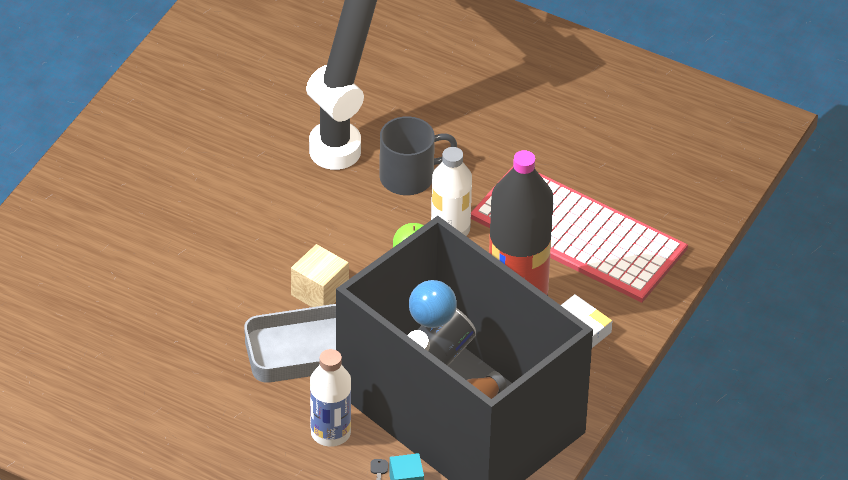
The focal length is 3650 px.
**Question:** What's the camera depth reading for the key at (379, 467)?
**Answer:** Maybe 5.10 m.

**Question:** What's the length of the vector from the cube at (318, 277) to the key at (379, 467)?
**Answer:** roughly 0.33 m

**Question:** Estimate depth: the cube at (318, 277).
**Answer:** Looks like 5.27 m.

**Question:** what depth is the mug at (409, 155) at
**Answer:** Depth: 5.41 m.

